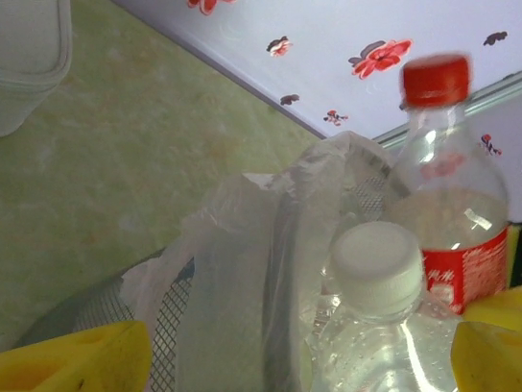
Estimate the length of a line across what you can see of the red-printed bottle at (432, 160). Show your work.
Physical size ≈ 12.2 cm
Endpoints: (404, 65), (473, 299)
Size in the image = √((473 − 404)² + (299 − 65)²) = 244 px
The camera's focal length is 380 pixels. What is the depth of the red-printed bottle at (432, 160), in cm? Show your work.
Depth = focal length × physical size / size in the image = 380 × 12.2 / 244 = 19.0 cm
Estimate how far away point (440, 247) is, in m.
0.185
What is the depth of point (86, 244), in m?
0.357
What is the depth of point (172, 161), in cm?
48.5
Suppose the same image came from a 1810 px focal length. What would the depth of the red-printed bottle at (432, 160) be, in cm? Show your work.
Depth = focal length × physical size / size in the image = 1810 × 12.2 / 244 = 90.5 cm
